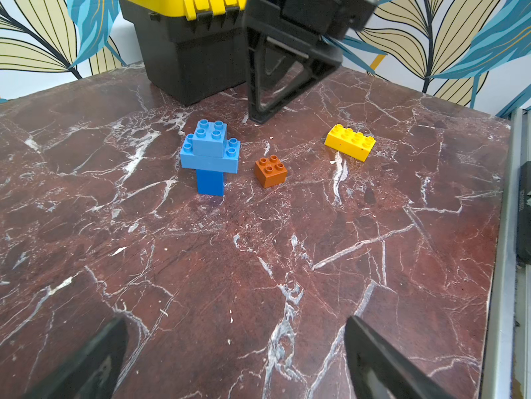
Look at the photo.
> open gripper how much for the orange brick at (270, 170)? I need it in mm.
38 mm.
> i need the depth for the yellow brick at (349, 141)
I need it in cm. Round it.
33 cm.
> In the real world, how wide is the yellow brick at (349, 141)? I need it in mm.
37 mm.
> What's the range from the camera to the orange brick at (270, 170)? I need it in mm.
282 mm.
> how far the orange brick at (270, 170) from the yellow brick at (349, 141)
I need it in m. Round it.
0.14 m.
